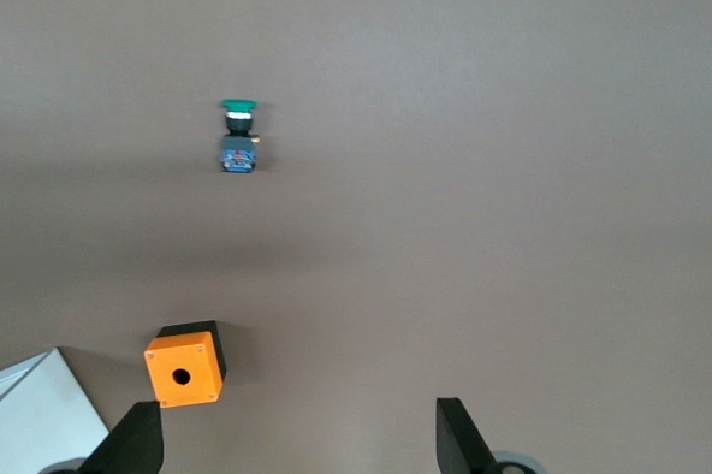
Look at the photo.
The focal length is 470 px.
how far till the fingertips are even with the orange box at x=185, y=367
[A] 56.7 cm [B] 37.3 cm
B
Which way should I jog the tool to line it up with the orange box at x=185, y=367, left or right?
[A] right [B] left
B
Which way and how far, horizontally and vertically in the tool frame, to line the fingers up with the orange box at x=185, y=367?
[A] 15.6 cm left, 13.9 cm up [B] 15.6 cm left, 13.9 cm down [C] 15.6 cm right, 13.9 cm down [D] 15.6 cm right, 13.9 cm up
B
